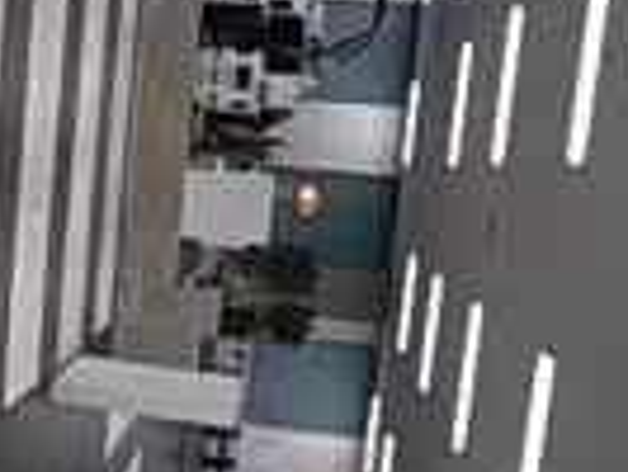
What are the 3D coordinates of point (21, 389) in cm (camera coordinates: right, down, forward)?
(-125.8, 66.2, 426.1)

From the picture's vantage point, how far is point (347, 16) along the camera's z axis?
562.20 inches

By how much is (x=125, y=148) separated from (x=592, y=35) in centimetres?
280.2

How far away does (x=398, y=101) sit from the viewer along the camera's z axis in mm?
14669

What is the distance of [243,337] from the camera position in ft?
48.173

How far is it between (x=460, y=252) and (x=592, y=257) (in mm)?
3977

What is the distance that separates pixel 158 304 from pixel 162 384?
2.394 m

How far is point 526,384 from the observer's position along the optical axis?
278.13 inches

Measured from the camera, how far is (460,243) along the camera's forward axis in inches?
395.63

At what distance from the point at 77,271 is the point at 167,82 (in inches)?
93.87

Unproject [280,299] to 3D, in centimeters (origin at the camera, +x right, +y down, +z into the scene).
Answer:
(-51.4, 90.3, 1464.6)

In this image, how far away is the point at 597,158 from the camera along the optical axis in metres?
6.209

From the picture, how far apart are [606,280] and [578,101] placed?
1422mm

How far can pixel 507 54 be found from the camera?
9.056 meters

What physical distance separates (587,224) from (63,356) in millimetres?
3017

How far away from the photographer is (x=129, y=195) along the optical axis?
22.028 ft

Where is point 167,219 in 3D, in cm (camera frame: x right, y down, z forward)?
(-108.9, -12.3, 753.8)

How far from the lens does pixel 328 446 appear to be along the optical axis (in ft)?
48.688
